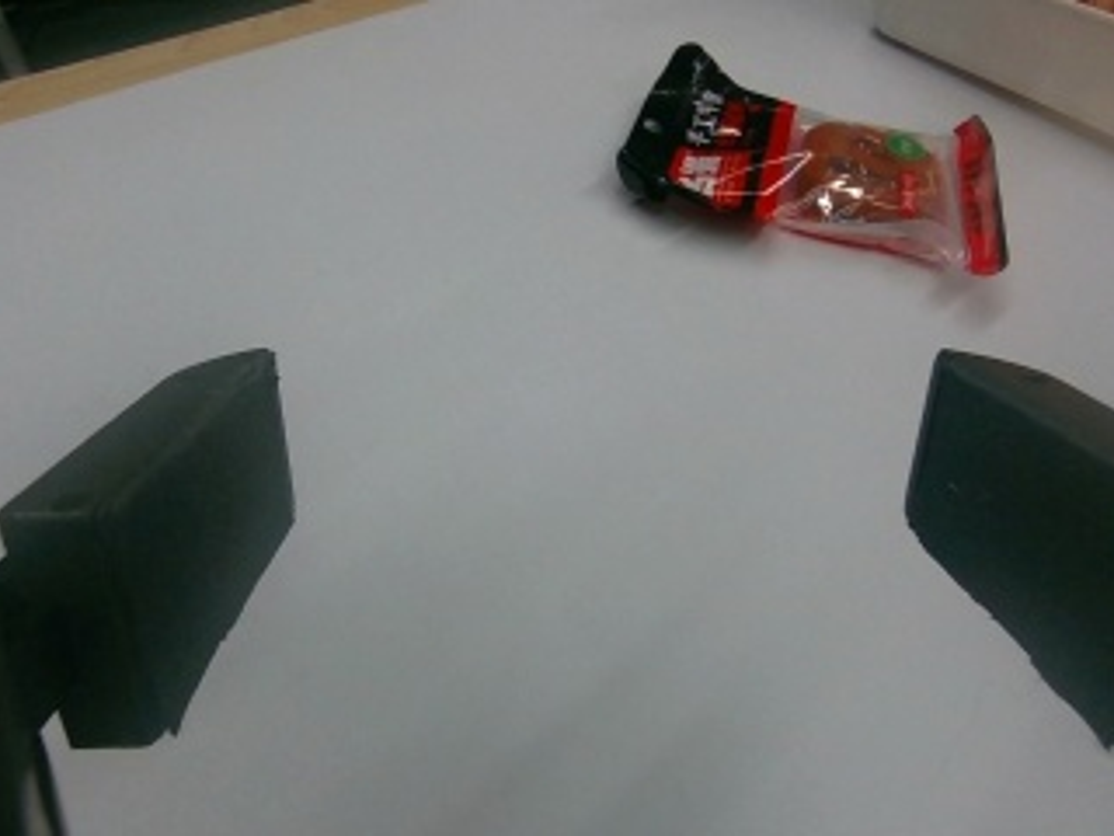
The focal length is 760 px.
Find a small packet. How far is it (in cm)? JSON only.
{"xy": [858, 182], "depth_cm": 30.1}
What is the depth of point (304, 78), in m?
0.360
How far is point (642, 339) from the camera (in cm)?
26.4
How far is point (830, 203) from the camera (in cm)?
30.0
